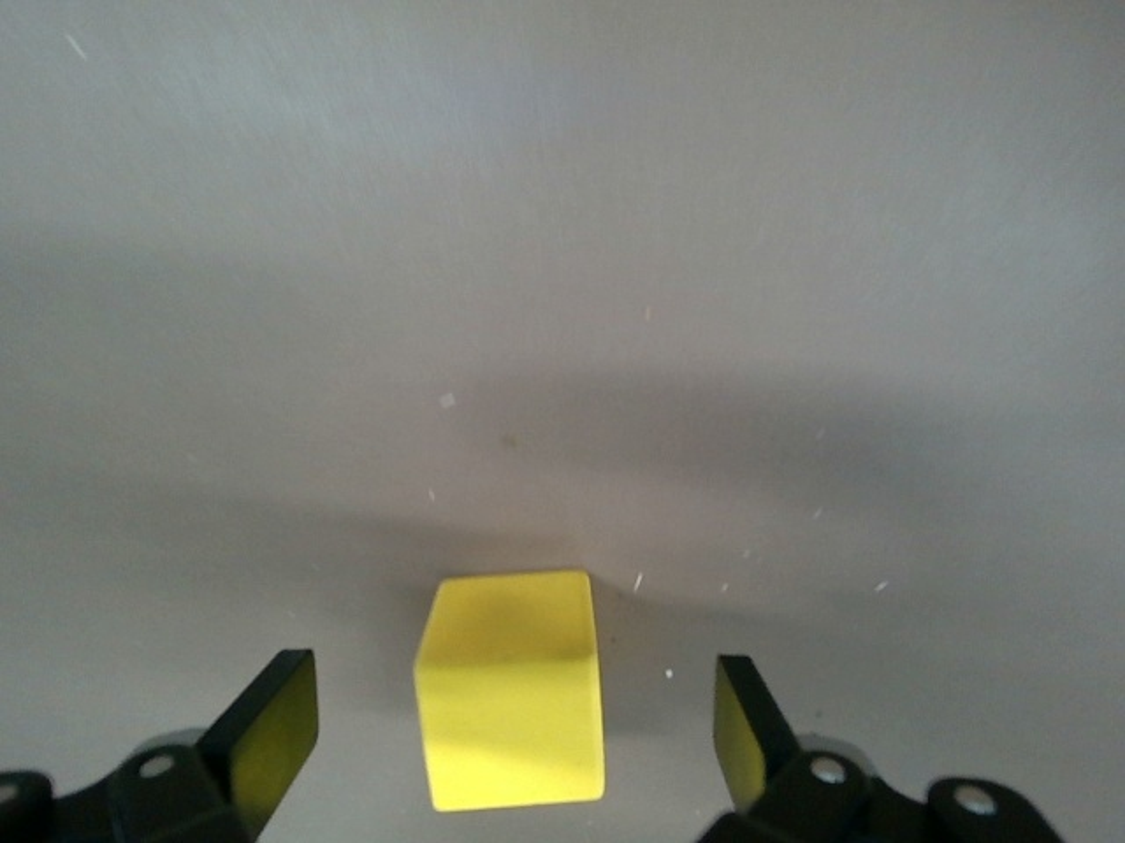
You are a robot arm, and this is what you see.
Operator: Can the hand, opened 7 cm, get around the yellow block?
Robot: Yes.
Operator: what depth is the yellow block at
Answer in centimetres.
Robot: 18.0
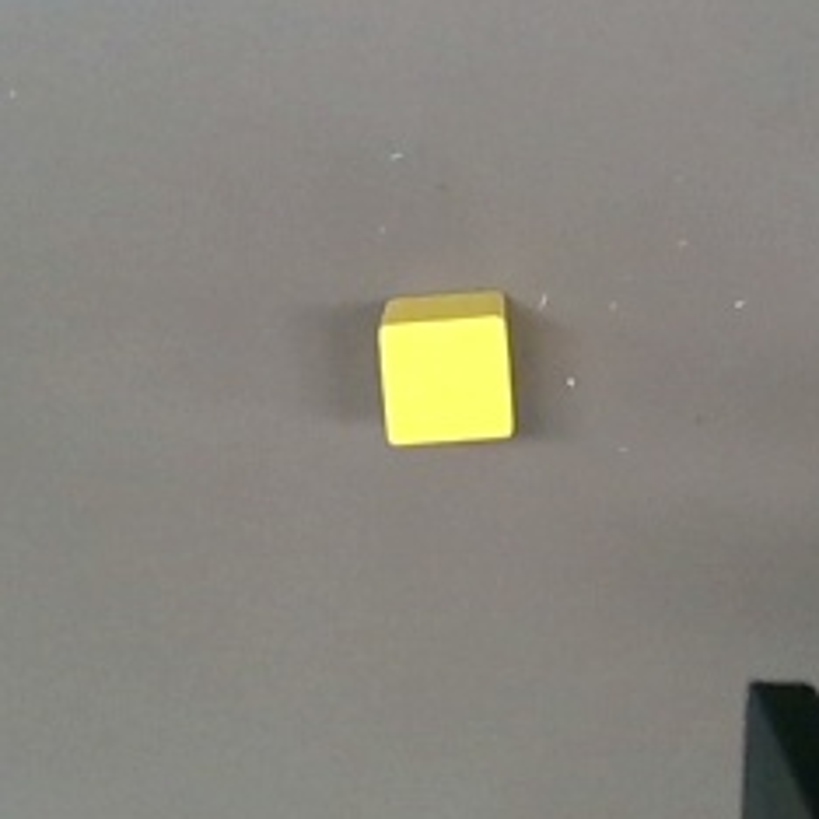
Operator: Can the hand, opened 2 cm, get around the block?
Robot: No.
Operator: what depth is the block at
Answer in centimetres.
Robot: 52.6
